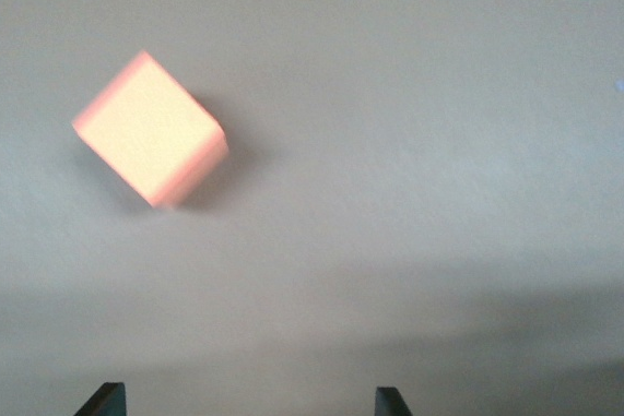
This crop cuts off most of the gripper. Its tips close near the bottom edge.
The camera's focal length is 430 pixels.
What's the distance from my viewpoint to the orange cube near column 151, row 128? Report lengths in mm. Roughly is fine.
239
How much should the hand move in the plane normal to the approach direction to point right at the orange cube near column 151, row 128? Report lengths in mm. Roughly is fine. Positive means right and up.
[-61, 123]
